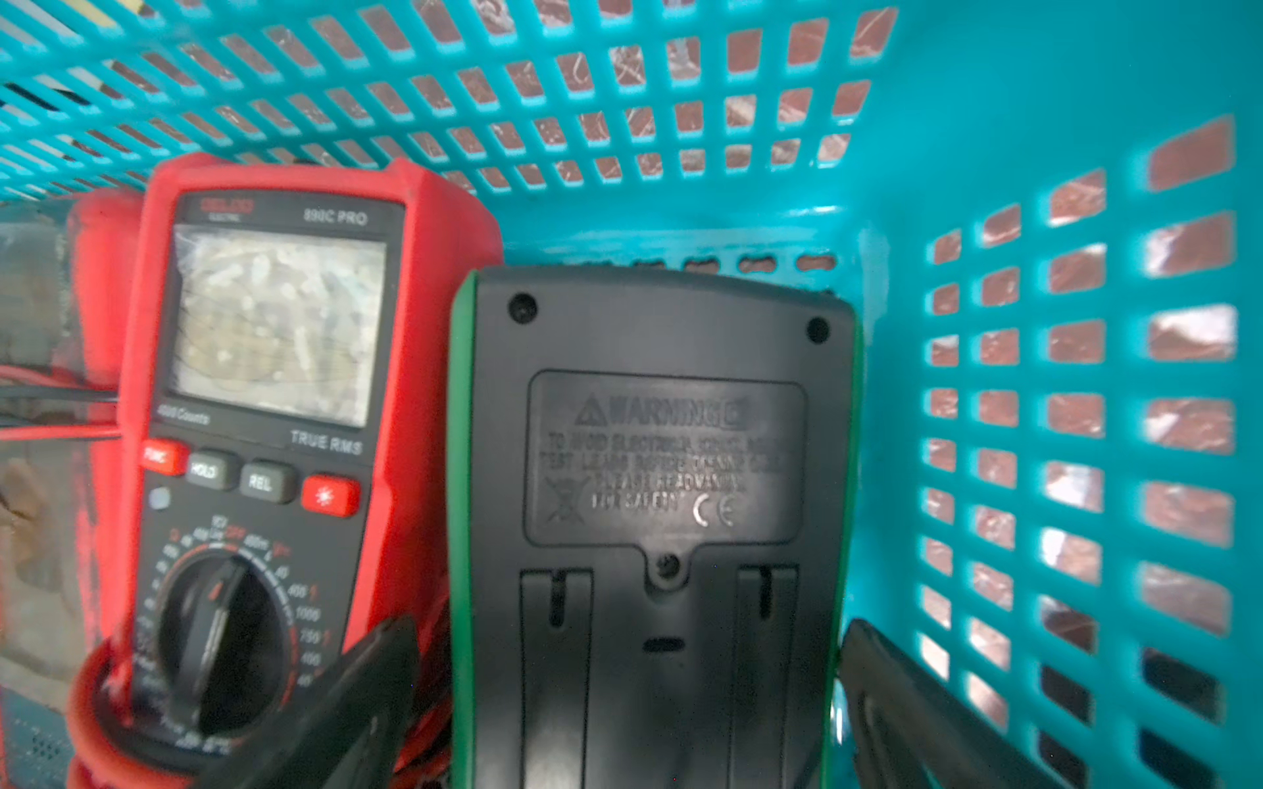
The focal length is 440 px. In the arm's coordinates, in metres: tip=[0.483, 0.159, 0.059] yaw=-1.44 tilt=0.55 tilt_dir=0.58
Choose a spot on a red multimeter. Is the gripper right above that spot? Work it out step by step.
Red multimeter: pixel (300, 269)
Where the gripper would land: (623, 641)
Gap right in the image ≈ -0.070 m
Gap up in the image ≈ 0.075 m
Image right, in the arm's axes = (cos(yaw), sin(yaw)) = (cos(-1.44), sin(-1.44)) = (0.130, -0.991)
Image up, in the arm's axes = (-sin(yaw), cos(yaw)) = (0.991, 0.130)
Move = gap right · image right + gap up · image up = -0.070 · (0.130, -0.991) + 0.075 · (0.991, 0.130) = (0.065, 0.079) m
Goal = tip + move = (0.483, 0.159) + (0.065, 0.079) = (0.548, 0.238) m
Length of the move = √(0.065² + 0.079²) = 0.102 m
Lined up (within 0.02 m)? 0.102 ≥ 0.02, so no
